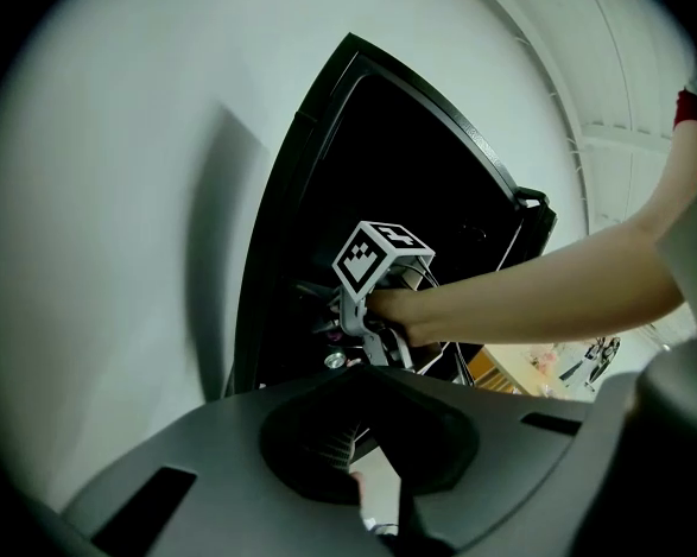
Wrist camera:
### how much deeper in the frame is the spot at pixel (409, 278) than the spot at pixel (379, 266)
46 mm.

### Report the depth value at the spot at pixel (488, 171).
194 mm.

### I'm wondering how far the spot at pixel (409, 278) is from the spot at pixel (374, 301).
46 mm.

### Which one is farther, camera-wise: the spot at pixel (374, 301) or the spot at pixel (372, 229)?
The spot at pixel (374, 301).

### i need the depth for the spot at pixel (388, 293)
184 mm.

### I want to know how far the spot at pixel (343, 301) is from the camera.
186 mm.

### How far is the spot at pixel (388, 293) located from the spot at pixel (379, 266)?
49 mm.

